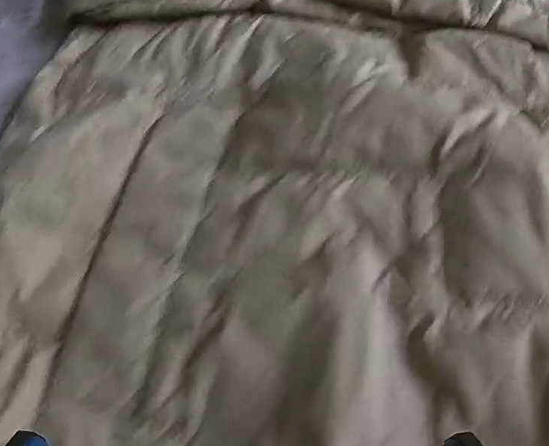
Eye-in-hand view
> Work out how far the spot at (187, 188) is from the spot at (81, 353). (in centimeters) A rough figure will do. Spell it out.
Eight centimetres.
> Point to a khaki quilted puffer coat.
(315, 237)
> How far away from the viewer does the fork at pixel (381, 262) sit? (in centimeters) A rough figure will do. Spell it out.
Not in frame.
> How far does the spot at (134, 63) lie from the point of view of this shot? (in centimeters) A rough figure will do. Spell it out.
Twenty-four centimetres.
